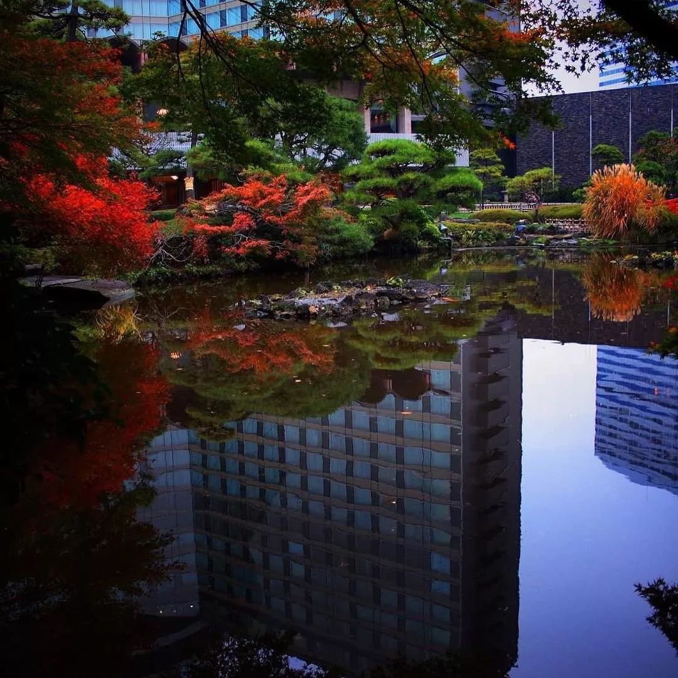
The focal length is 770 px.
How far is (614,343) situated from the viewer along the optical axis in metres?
11.8

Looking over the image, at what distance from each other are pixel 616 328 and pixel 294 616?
1001cm

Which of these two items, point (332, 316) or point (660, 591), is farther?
point (332, 316)

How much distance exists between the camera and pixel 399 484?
20.8 feet

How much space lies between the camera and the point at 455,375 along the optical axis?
9.84 metres

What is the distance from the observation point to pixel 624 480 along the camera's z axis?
6.23m

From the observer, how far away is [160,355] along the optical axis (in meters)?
11.6

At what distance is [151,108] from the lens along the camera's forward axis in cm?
3547

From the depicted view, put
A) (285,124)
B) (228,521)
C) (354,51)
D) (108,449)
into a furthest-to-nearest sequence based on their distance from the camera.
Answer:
(285,124) > (354,51) > (108,449) > (228,521)

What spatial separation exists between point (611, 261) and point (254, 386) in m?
18.0

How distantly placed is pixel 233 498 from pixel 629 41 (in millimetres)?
5356

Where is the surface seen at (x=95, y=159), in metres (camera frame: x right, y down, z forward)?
(-4.11, -3.03, 12.99)

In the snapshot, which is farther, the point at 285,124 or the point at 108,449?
the point at 285,124

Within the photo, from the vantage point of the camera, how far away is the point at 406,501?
19.6 feet

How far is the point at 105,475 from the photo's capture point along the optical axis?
6348 millimetres

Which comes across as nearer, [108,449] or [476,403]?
[108,449]

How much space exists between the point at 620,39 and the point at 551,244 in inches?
1052

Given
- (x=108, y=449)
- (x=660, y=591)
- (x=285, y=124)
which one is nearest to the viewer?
(x=660, y=591)

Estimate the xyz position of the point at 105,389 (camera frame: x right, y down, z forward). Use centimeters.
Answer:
(-134, 29, 443)

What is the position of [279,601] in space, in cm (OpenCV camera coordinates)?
(-35, 155, 456)

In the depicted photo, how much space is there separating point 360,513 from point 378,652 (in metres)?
1.79

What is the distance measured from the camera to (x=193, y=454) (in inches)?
277

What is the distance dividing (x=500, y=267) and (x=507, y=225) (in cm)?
1339
